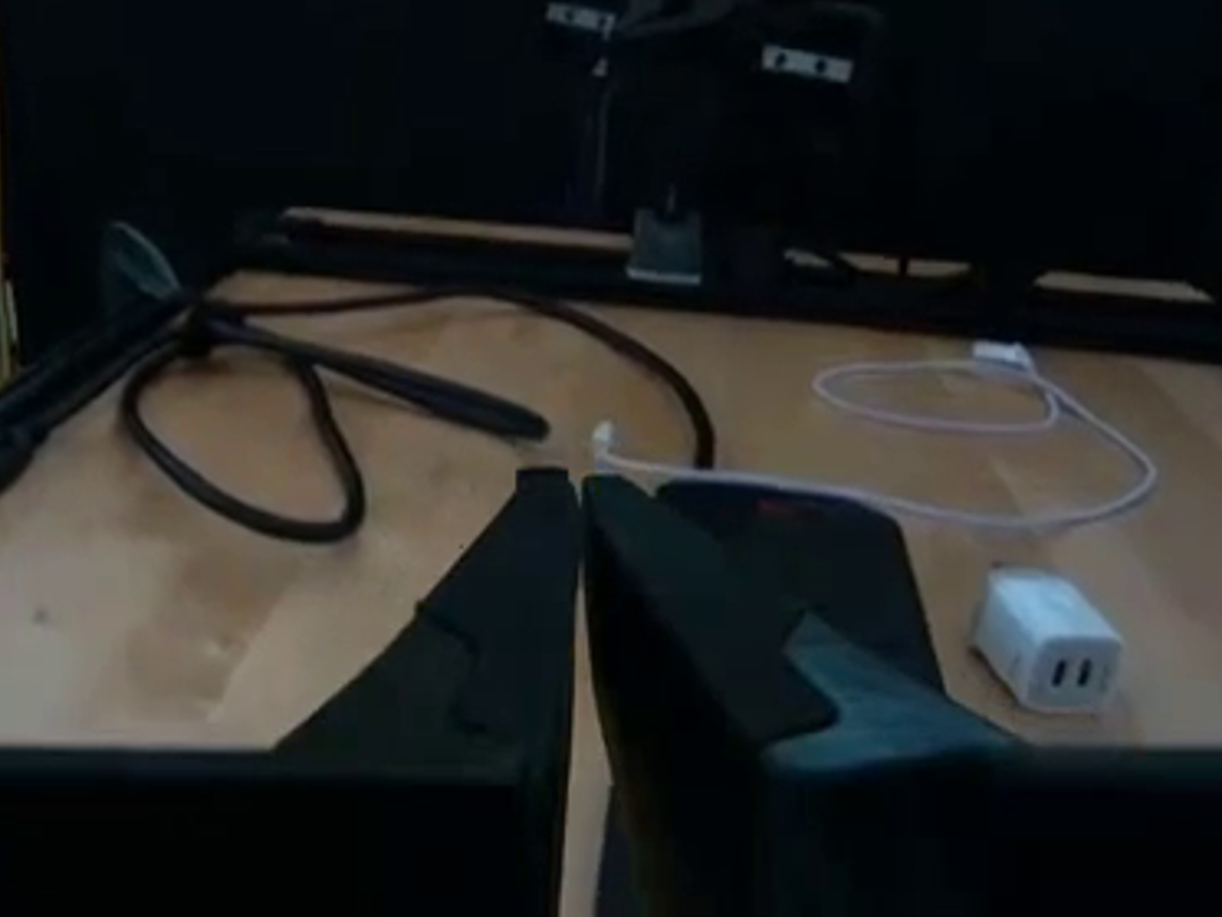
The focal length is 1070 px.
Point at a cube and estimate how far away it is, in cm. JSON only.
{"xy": [1046, 642], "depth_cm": 34.7}
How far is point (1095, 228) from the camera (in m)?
1.05
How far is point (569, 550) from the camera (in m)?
0.09
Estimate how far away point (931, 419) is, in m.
0.57
